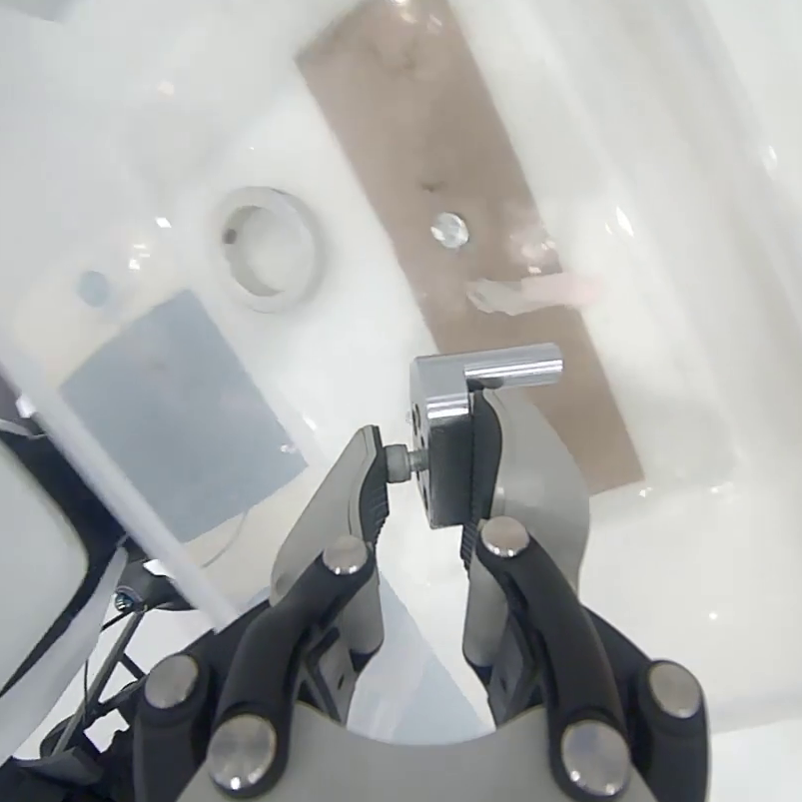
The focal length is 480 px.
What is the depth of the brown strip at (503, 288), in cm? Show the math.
Physical size ~ 21.9 cm
Edges: (356, 8), (609, 489)
Size in the image = sqrt((609 - 356)**2 + (489 - 8)**2) = 543 px
Depth = focal length * physical size / size in the image = 480 * 21.9 / 543 = 19.4 cm
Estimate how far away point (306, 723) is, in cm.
6.2
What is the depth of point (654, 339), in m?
0.191
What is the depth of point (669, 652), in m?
0.249
